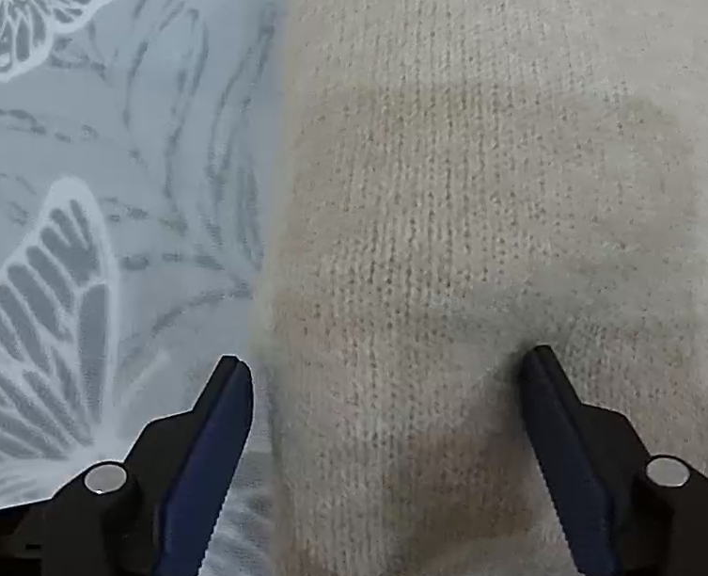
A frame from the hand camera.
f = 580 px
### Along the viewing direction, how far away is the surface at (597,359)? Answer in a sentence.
The camera sees the surface at (597,359) at a depth of 0.114 m.

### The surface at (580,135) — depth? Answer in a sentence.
The camera is separated from the surface at (580,135) by 0.120 m.

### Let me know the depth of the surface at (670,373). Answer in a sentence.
The surface at (670,373) sits 0.116 m from the camera.

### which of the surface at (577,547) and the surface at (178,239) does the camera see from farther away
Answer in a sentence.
Seen from the camera, of the surface at (577,547) and the surface at (178,239) the further one is the surface at (178,239).

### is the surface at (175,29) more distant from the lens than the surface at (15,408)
Yes

